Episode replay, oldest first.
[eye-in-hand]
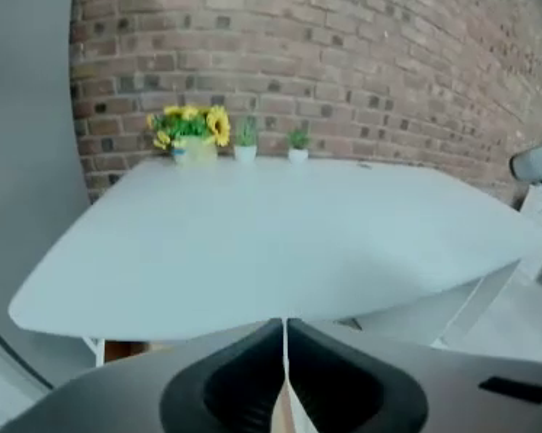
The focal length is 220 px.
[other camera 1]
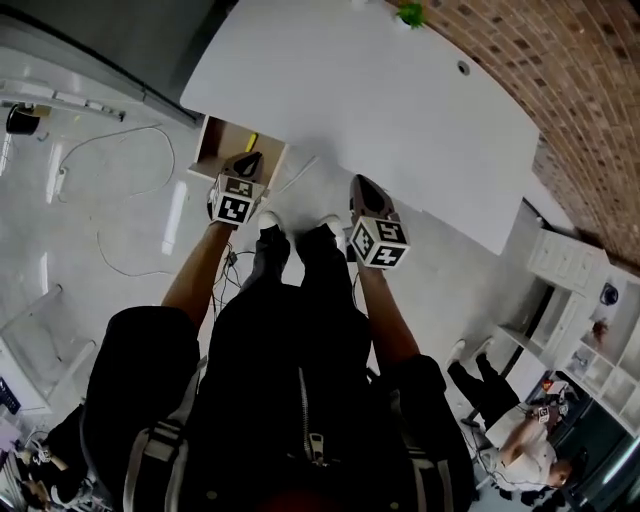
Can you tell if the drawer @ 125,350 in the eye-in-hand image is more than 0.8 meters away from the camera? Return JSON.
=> {"result": false}
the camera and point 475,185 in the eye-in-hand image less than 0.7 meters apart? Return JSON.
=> {"result": false}
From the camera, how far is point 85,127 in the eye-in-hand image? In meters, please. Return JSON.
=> {"result_m": 0.539}
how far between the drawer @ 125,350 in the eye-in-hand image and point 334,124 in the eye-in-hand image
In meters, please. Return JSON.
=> {"result_m": 0.846}
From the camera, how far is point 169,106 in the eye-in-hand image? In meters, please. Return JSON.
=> {"result_m": 0.581}
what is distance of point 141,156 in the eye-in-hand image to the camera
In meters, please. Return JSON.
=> {"result_m": 0.631}
